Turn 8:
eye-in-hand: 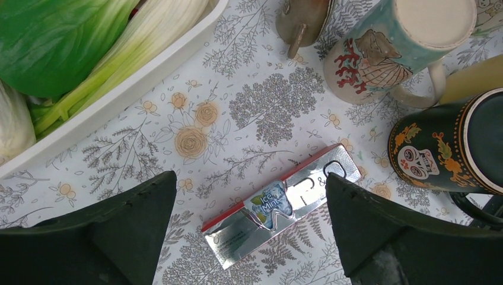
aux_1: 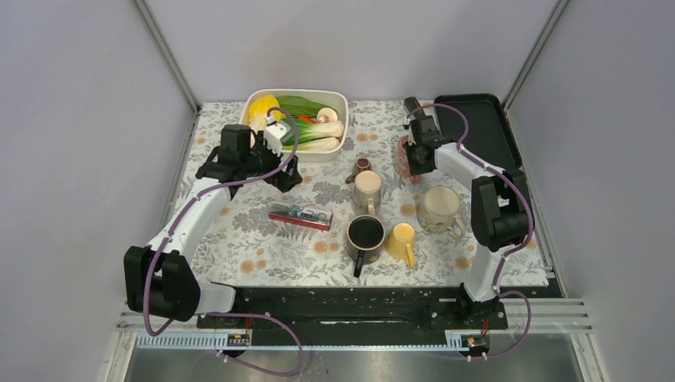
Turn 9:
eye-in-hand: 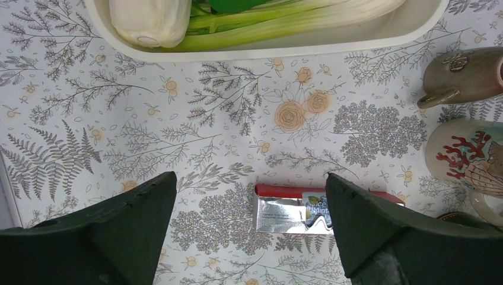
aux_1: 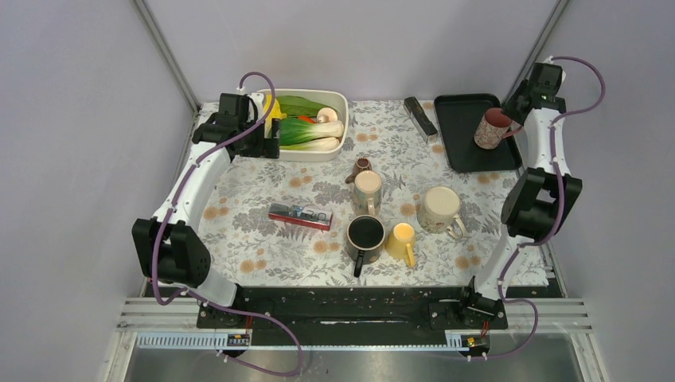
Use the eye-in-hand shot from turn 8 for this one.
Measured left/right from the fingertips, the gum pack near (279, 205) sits 31 millimeters to the right.
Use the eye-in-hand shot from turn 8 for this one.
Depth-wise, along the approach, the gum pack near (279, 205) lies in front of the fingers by 48 millimeters.
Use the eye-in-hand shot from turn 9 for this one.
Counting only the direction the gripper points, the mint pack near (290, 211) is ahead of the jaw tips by 57 millimeters.
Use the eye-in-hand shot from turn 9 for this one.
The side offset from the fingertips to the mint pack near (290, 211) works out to 49 millimeters to the right.
